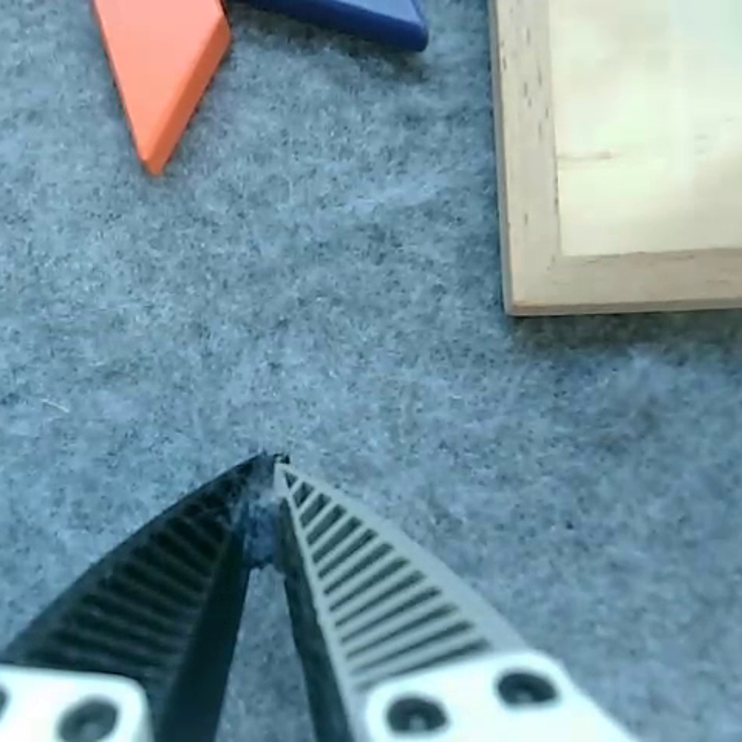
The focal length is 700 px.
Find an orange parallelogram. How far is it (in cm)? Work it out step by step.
Location: (166, 45)
Edge pixels: (118, 89), (219, 60)
Span in the image = √((219 − 118)² + (89 − 60)²) = 105 px
Real span ≈ 2.1 cm
Distance from the camera = focal length × real span ÷ span in the image = 700 × 2.1 ÷ 105 = 14.0 cm
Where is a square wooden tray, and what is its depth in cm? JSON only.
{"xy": [643, 112], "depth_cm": 13.4}
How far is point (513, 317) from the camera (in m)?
0.135
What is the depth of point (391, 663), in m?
0.080
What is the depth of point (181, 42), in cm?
13.8
